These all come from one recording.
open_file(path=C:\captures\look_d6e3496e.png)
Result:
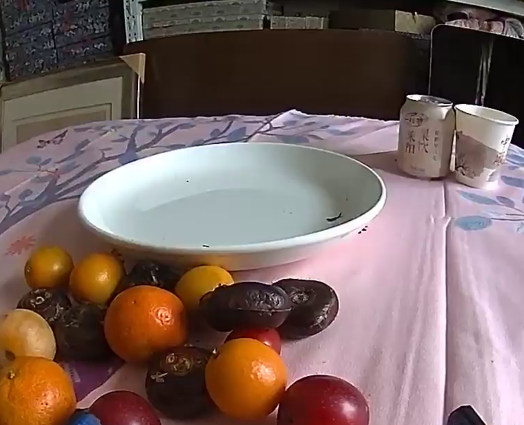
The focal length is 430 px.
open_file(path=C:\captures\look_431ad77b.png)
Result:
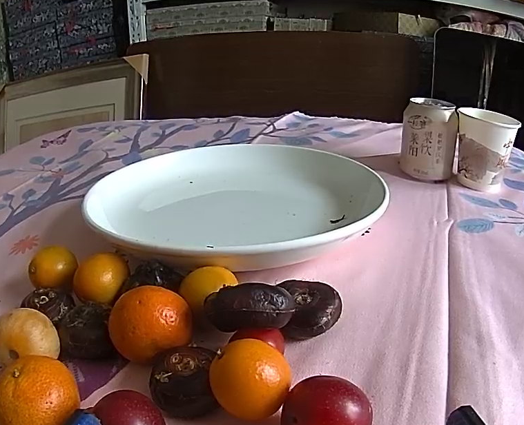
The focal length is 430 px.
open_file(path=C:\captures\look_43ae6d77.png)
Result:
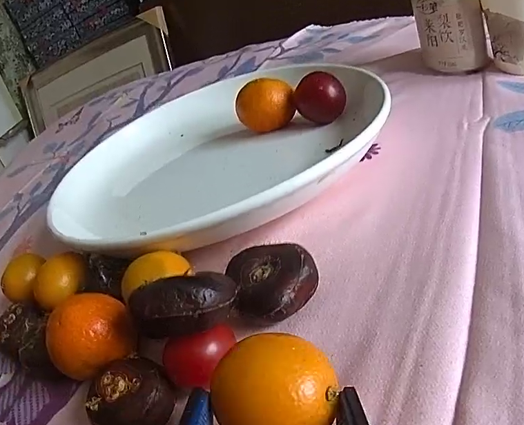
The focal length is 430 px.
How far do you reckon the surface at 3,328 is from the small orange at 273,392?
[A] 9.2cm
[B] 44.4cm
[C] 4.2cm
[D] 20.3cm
D
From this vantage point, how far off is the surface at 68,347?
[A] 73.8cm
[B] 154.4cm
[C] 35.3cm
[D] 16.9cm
D
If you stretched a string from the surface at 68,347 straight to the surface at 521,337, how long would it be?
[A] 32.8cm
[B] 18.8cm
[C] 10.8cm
B
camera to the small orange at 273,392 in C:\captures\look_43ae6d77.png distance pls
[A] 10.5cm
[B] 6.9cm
A
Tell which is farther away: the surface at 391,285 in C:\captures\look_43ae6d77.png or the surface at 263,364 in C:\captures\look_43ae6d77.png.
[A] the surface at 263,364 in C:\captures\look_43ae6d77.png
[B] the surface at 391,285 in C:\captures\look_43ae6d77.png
B
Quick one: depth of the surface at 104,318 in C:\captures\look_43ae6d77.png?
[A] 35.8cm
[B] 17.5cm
B
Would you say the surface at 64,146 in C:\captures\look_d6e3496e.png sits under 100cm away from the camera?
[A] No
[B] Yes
B
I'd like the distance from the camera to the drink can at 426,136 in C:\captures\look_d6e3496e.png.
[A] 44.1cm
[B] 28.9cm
A
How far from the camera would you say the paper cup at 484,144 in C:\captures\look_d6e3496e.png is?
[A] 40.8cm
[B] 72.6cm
A
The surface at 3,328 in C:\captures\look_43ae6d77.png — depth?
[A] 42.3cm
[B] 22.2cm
B
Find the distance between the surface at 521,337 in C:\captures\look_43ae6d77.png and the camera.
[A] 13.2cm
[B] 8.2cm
A
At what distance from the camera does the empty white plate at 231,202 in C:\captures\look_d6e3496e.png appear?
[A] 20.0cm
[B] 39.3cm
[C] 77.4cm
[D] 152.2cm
B
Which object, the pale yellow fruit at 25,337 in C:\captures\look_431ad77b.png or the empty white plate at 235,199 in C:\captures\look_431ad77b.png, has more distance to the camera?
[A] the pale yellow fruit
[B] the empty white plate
B
